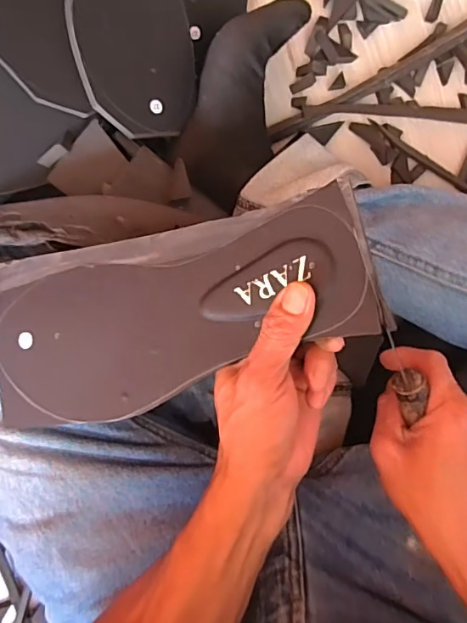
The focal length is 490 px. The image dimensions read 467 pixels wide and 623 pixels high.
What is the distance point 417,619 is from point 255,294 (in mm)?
275

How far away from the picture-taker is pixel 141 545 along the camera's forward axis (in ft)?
1.238

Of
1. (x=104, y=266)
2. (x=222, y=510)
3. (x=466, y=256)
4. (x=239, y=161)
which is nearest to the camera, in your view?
(x=222, y=510)

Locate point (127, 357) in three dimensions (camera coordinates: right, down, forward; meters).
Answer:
(-0.066, 0.028, 0.313)

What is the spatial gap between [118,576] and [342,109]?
1.440 ft

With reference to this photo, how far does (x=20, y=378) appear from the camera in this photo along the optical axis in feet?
1.098

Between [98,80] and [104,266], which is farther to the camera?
[98,80]

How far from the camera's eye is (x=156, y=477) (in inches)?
14.83

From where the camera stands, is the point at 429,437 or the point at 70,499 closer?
the point at 429,437

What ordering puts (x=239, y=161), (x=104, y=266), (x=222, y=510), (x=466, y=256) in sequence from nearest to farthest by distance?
(x=222, y=510)
(x=104, y=266)
(x=466, y=256)
(x=239, y=161)

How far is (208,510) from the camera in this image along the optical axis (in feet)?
0.948

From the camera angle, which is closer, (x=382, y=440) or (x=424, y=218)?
(x=382, y=440)

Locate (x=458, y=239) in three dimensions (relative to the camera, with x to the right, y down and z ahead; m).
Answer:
(0.172, -0.056, 0.373)

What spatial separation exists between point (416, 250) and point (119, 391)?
243 millimetres

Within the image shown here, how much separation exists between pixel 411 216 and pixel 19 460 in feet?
1.145

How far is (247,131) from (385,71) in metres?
0.163

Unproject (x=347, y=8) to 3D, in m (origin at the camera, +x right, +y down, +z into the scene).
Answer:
(0.110, -0.293, 0.453)

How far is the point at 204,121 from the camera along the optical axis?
0.406m

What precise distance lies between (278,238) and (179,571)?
197 millimetres

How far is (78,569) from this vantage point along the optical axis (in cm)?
37.5

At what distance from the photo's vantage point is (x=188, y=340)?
0.300m

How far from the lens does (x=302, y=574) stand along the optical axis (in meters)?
0.363

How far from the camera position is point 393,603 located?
371 millimetres
